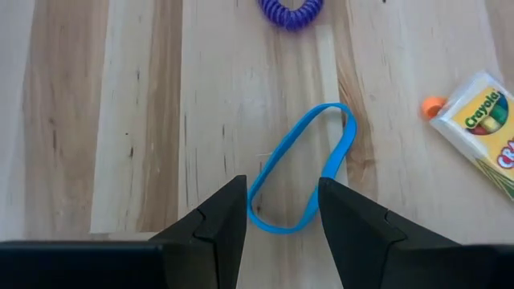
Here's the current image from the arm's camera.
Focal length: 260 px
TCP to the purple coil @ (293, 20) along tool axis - 6.4 cm
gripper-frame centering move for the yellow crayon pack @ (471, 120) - 9.3 cm to the right; 2.5 cm up
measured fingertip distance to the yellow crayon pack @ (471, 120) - 10.0 cm
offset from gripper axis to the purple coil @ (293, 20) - 0.9 cm to the right; 7.2 cm up
